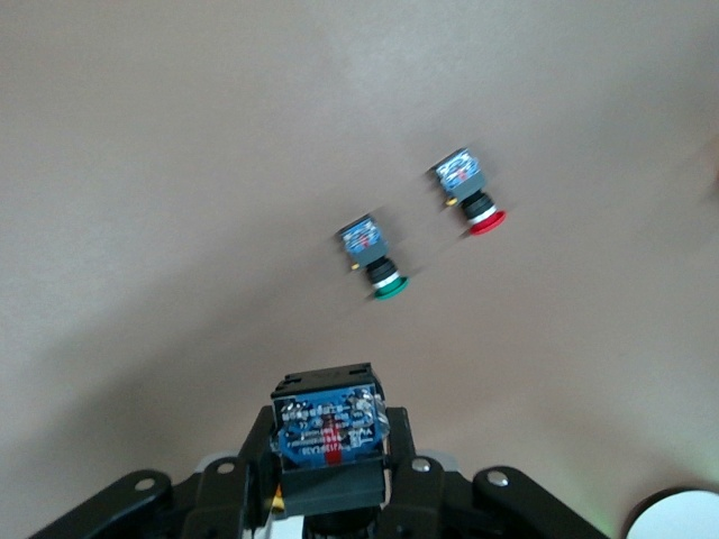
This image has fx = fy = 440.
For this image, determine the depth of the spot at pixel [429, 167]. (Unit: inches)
16.4in
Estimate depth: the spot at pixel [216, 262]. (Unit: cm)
42.9cm
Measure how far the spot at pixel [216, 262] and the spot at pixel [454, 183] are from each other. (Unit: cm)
24.1cm
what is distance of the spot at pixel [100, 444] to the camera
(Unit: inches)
18.6in
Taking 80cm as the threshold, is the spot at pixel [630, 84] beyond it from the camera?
No
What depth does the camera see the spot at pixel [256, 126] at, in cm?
39.7cm
